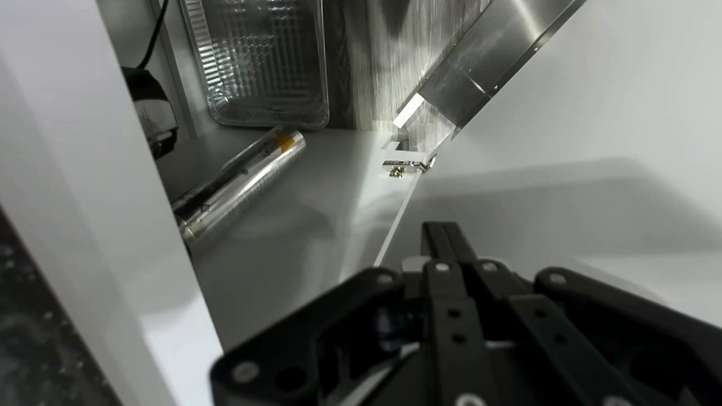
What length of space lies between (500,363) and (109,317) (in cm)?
12.6

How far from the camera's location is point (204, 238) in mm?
554

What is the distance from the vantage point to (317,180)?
2.392 feet

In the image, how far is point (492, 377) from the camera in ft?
0.25

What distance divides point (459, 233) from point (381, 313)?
55 mm

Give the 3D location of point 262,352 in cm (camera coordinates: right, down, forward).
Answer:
(-2.2, 3.3, 9.1)

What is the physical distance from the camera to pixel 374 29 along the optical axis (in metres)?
0.82

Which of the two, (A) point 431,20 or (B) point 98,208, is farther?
(A) point 431,20

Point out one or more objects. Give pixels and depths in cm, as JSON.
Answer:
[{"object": "silvery roll", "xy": [240, 180], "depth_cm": 61.3}, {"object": "ribbed foil tray", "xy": [265, 74], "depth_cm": 91.7}]

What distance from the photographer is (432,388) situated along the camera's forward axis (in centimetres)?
7.6

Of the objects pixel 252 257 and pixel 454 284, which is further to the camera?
pixel 252 257

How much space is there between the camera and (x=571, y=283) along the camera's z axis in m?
0.12

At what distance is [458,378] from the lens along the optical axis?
2.94 inches

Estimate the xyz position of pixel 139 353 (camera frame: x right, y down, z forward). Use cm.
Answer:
(-8.3, 5.5, 15.3)

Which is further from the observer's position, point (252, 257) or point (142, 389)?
point (252, 257)

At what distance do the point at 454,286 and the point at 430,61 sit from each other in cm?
77.5

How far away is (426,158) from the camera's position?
2.534 ft

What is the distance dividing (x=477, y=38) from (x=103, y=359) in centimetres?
79.5
